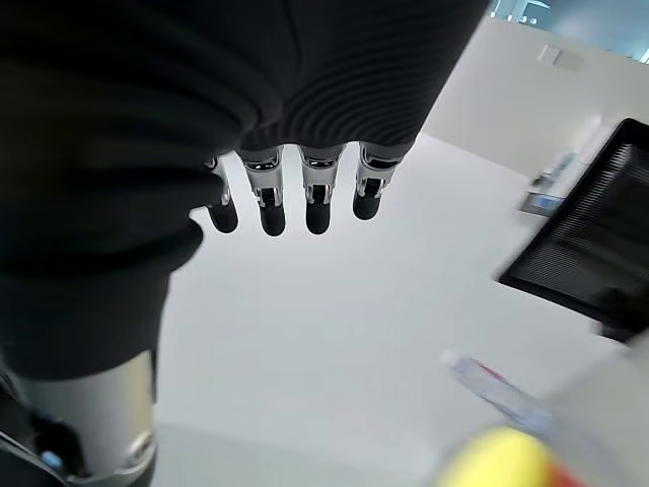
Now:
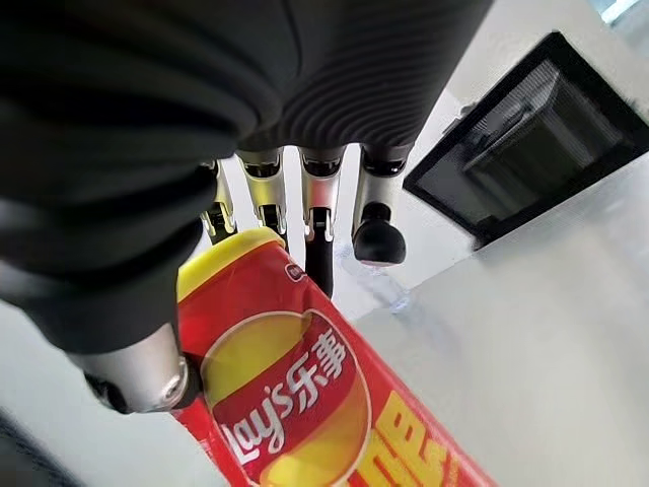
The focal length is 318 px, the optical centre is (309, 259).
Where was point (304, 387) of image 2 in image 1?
out of view
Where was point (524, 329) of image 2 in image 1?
out of view
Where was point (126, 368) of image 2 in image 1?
on the gripper
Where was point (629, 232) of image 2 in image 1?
out of view
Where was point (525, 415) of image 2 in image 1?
out of view
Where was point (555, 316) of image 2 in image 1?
out of view
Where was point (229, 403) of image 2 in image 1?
out of view
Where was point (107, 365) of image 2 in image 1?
on the gripper
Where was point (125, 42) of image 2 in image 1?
on the gripper
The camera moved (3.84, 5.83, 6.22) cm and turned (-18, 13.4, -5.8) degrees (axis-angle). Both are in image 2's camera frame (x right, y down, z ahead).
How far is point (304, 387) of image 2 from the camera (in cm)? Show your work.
Same point in image 1: out of view, so can't triangulate
Depth ≈ 9.6 cm
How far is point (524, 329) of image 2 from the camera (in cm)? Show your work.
Same point in image 1: out of view, so can't triangulate
Depth ≈ 35.3 cm
